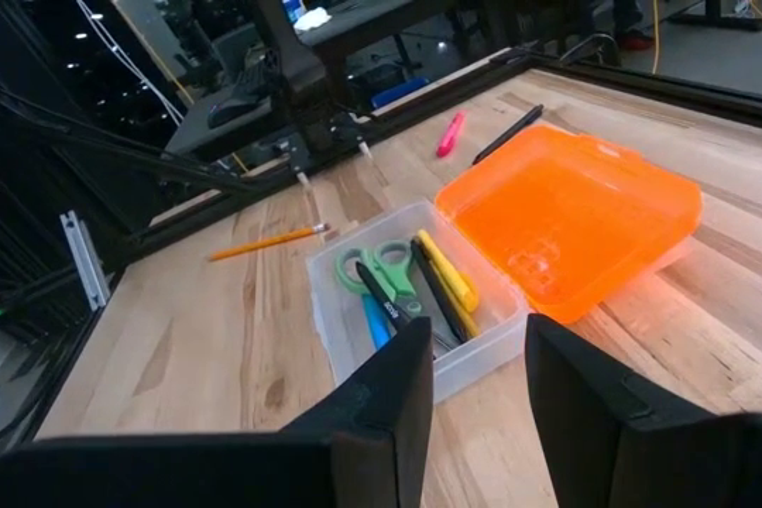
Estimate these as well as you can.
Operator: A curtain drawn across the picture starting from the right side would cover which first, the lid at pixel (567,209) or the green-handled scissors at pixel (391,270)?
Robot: the lid
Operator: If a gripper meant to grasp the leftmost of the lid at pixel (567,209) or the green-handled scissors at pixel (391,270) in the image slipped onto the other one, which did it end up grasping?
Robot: the lid
